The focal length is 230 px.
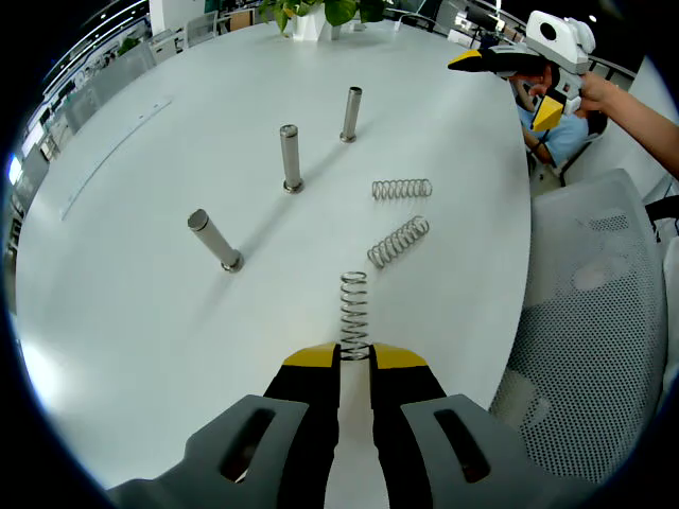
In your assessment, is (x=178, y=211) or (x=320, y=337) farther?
(x=178, y=211)

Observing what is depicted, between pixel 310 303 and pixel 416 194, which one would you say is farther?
pixel 416 194

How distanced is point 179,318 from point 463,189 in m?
0.273

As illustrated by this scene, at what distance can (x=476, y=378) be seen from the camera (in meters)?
0.128

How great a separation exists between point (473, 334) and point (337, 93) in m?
0.317

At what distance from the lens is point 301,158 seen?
0.190 meters

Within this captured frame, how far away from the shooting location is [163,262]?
0.432 ft

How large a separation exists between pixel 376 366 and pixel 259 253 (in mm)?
107

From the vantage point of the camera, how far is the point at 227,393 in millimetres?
104

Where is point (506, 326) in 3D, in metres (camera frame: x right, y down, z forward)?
(0.132, 0.066, 0.148)

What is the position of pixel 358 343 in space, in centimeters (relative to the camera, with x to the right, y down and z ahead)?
(0.5, 5.9, 13.1)

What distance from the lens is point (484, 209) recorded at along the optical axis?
19.8cm

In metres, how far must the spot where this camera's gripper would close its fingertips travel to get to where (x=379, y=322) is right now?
0.030

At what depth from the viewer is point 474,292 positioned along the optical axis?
0.158 meters

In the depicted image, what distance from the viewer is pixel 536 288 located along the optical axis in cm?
18.0

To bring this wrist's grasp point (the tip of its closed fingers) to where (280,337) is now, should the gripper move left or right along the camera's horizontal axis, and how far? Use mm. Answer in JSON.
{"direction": "left", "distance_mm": 47}

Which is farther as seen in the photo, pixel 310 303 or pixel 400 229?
pixel 400 229

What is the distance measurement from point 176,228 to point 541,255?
0.368 m

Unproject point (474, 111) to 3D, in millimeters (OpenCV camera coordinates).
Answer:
(228, -249, 309)

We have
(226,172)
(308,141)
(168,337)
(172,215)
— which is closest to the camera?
(168,337)

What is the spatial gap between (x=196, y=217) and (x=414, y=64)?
563mm

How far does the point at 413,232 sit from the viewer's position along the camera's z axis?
167mm

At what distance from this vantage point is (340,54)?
349 mm

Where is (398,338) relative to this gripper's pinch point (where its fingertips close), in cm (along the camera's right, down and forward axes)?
(2.8, 0.1, 2.1)

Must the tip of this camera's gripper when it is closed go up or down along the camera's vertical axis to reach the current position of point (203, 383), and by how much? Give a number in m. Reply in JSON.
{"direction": "down", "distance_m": 0.030}

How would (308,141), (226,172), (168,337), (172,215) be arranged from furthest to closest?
1. (308,141)
2. (226,172)
3. (172,215)
4. (168,337)

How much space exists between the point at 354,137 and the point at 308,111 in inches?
2.83
